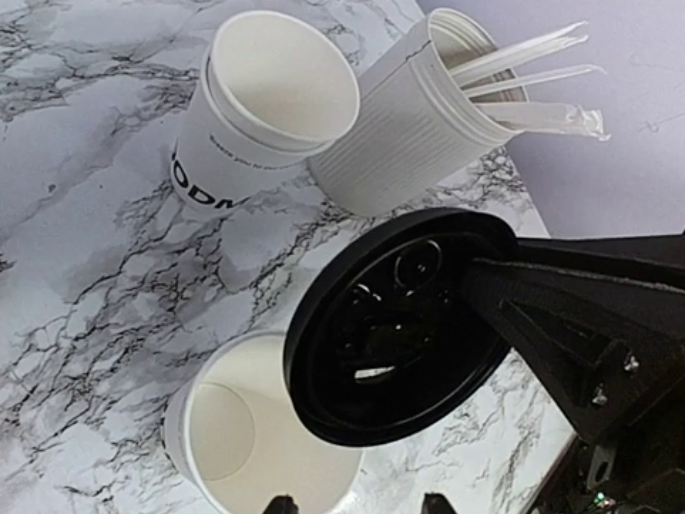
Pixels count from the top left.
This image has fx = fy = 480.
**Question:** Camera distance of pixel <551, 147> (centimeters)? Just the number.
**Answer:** 61.3

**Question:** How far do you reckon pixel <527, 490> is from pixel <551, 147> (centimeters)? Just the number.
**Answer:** 44.5

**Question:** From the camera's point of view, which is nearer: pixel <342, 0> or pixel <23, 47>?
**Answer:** pixel <23, 47>

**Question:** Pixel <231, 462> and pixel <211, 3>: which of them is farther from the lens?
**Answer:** pixel <211, 3>

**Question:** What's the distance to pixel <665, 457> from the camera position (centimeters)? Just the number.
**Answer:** 10.9

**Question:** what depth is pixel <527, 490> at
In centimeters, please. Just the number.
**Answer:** 41.8

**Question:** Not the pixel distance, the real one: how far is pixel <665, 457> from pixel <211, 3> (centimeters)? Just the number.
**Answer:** 46.0

